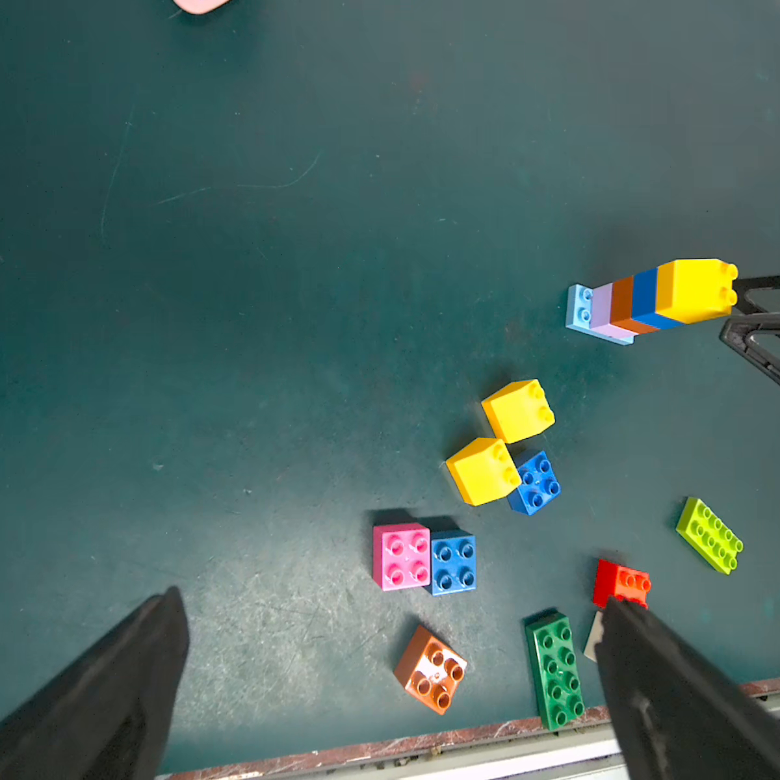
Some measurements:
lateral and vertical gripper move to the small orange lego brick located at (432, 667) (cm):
right by 2.3; down by 17.7
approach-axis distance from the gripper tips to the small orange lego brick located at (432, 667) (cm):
10.1
